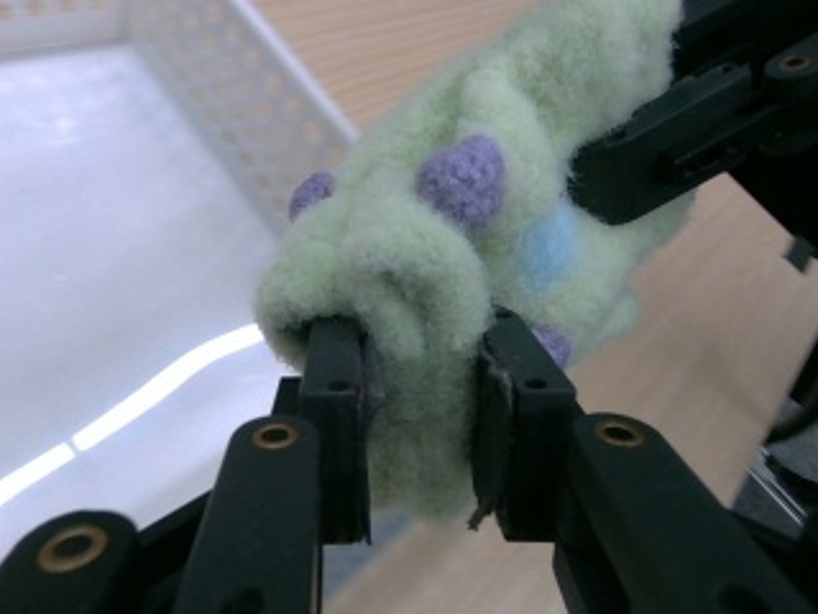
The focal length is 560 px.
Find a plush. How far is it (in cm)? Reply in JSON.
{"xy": [440, 231], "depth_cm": 8.2}
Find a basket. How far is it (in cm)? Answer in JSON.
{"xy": [75, 141], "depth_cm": 26.6}
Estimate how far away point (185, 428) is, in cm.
22.1
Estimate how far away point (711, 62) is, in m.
0.150
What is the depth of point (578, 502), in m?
0.067
